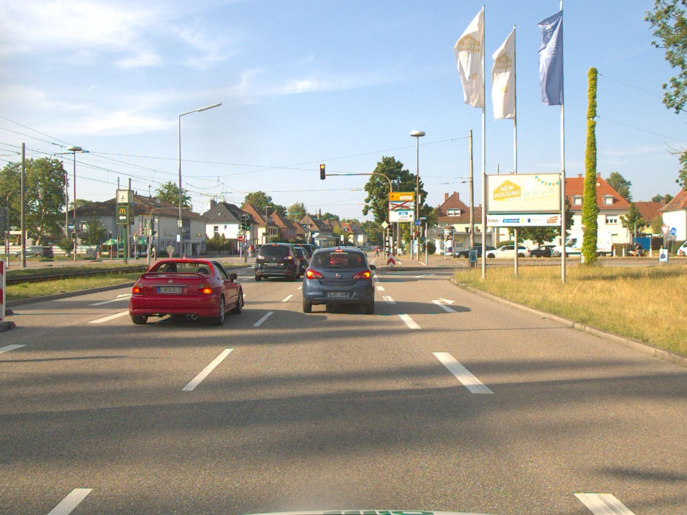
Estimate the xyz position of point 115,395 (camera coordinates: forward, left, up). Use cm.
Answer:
(707, 233, -134)

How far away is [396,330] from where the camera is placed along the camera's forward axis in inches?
511

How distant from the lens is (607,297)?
20.5 meters

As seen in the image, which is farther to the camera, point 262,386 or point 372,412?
point 262,386

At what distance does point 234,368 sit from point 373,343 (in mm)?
3021

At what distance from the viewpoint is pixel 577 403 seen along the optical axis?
7023mm

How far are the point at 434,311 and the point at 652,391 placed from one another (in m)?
9.40

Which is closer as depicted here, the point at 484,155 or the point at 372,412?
the point at 372,412

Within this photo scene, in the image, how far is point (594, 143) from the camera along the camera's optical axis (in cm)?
4272

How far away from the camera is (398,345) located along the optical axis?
1106 cm

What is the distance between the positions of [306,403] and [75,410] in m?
2.17

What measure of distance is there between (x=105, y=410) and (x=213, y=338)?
5.12 m

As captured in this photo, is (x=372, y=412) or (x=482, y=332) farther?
(x=482, y=332)

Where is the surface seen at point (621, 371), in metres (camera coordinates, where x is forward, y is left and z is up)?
(9.03, -3.62, -1.41)

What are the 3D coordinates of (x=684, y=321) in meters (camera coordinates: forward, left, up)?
(14.00, -6.87, -1.23)

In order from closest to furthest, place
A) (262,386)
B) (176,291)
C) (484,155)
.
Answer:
(262,386), (176,291), (484,155)

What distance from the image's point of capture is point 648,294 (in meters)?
22.0

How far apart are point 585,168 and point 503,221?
55.6 ft

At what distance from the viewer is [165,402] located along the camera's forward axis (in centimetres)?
685

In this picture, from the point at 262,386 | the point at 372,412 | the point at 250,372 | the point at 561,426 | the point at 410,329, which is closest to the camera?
the point at 561,426

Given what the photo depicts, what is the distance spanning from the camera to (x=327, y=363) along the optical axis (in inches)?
364

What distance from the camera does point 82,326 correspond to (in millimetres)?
12856

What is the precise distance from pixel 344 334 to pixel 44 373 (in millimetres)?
5354
